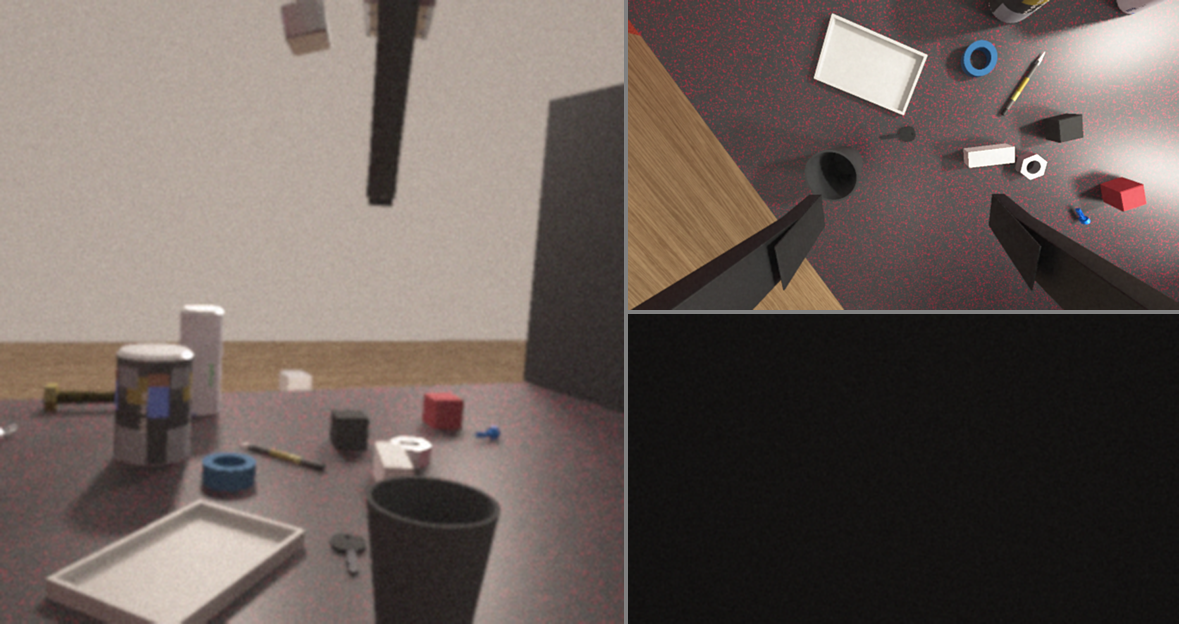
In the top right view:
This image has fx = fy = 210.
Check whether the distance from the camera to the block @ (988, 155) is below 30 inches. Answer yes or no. Yes
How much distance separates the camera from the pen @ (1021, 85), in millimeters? 334 millimeters
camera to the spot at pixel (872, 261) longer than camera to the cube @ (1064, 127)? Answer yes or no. Yes
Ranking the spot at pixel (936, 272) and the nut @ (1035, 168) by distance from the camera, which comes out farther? The spot at pixel (936, 272)
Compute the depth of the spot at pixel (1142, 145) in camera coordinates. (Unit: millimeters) 360 millimeters
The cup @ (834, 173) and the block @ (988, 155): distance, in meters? 0.261 meters
